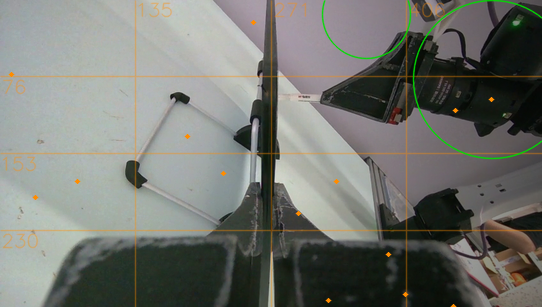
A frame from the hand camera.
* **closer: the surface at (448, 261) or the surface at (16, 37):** The surface at (448, 261).
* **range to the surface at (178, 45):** 433 mm.
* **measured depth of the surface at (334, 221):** 459 mm.
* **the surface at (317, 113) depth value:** 734 mm.
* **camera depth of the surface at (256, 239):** 74 mm.
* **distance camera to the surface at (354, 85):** 330 mm.
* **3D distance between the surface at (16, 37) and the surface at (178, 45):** 216 mm.
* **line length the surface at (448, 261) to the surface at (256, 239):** 49 mm.
